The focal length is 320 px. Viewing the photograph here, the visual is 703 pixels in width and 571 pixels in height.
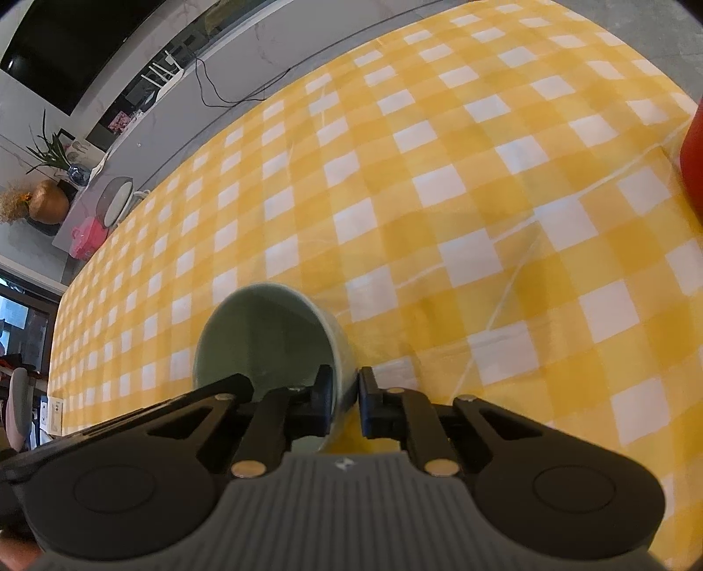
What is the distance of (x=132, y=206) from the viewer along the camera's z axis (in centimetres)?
122.6

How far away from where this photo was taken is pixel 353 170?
0.777 ft

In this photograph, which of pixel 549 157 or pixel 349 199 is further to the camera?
pixel 349 199

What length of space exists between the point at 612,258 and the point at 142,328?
1.358ft

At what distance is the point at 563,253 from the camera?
0.481ft

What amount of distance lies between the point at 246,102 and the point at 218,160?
1.230m

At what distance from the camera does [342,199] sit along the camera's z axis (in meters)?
0.231

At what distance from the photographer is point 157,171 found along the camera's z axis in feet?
5.043

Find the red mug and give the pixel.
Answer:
(692, 163)

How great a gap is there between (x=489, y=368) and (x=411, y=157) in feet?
0.496

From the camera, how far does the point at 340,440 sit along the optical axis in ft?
0.521

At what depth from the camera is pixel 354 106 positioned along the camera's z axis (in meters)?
0.266

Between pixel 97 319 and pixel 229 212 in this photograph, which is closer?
pixel 229 212

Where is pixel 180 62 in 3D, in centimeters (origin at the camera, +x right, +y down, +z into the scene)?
(-83.7, -118.3, 119.7)

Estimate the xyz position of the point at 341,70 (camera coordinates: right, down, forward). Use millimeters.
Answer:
(-5, -251, 304)

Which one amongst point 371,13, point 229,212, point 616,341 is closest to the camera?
point 616,341

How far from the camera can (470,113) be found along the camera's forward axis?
204mm

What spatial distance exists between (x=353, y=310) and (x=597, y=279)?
14.1cm
